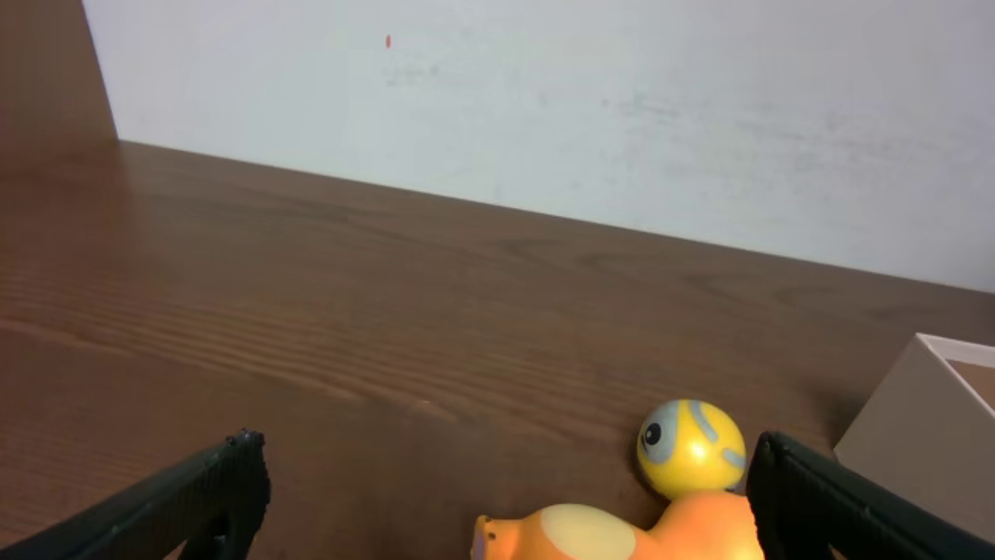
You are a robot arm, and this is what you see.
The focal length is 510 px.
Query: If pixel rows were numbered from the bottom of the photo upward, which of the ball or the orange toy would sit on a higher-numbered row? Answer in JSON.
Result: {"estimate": "the ball"}
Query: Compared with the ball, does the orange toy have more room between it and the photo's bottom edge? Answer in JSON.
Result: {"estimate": "no"}
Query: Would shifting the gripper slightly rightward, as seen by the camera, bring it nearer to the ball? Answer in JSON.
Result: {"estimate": "yes"}
